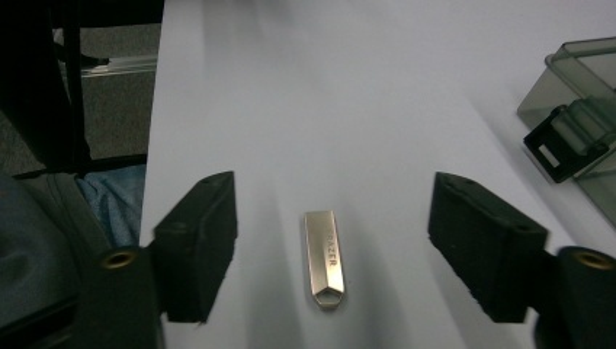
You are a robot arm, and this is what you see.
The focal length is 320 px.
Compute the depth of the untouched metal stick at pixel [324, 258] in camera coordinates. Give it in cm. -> About 12.3cm from the camera.
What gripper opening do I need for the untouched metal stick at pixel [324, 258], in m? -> I'd estimate 0.012m.
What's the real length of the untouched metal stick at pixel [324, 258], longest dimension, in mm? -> close to 39mm
